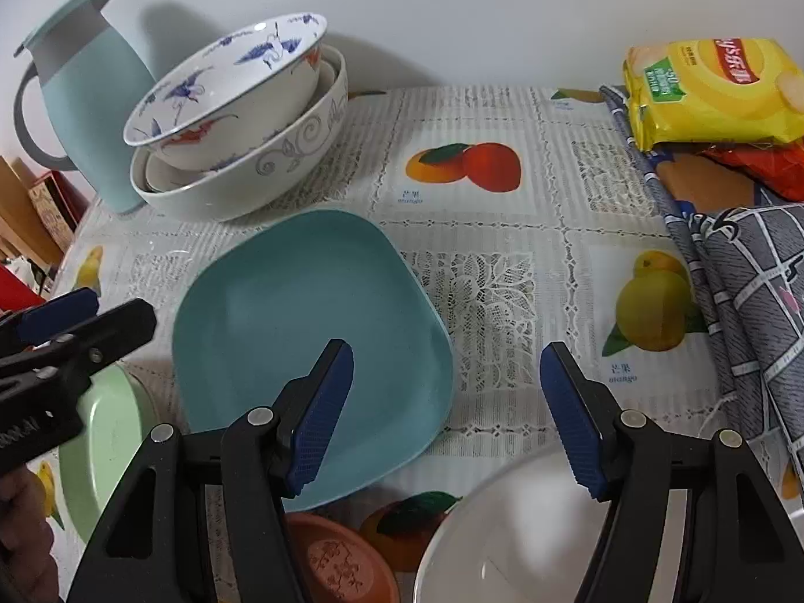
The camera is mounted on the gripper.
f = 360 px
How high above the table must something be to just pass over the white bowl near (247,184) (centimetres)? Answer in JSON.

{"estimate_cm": 6.3}

